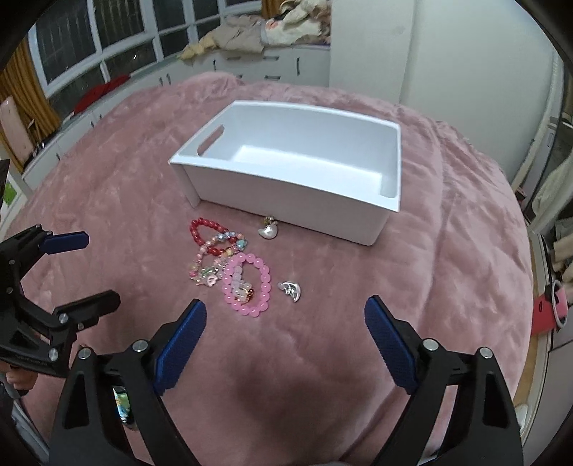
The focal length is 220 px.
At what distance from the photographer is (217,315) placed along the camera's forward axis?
9.35 inches

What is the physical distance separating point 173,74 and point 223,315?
83.04 inches

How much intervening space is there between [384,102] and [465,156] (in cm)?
28.0

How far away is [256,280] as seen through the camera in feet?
0.86

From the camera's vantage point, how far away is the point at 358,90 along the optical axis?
35.36 inches

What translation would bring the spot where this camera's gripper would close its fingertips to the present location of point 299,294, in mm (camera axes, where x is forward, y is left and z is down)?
(116, -14, 27)

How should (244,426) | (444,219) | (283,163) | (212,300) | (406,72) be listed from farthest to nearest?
(406,72) → (283,163) → (444,219) → (212,300) → (244,426)

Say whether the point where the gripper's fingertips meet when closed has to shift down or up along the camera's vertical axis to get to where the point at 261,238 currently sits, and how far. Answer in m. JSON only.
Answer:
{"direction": "up", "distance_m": 0.037}

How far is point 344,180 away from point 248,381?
1.046ft

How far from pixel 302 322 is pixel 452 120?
1.23 metres

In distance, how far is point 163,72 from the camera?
124.9 centimetres

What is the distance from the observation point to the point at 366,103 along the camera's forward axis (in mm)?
474

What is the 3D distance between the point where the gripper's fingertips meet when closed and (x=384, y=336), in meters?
0.06

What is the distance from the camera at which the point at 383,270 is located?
0.816ft

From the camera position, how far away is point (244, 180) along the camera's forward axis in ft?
0.82

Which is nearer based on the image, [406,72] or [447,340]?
[447,340]

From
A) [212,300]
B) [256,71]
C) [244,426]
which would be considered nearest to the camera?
[244,426]

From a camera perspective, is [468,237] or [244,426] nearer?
[244,426]

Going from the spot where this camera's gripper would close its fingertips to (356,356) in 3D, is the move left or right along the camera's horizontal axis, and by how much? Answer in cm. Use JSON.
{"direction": "right", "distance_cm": 7.0}

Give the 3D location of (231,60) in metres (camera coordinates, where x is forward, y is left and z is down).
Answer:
(1.295, 0.440, -1.428)

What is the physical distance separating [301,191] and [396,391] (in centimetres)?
23.7

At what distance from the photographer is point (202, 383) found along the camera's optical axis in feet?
0.63

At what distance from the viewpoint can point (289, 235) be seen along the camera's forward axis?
295mm

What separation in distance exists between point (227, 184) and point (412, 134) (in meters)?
0.40

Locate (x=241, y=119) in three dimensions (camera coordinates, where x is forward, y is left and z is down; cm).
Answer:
(35.5, 8.2, -21.7)

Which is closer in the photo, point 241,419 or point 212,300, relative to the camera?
point 241,419

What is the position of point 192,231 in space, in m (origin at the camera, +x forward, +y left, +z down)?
(0.305, 0.139, -0.011)
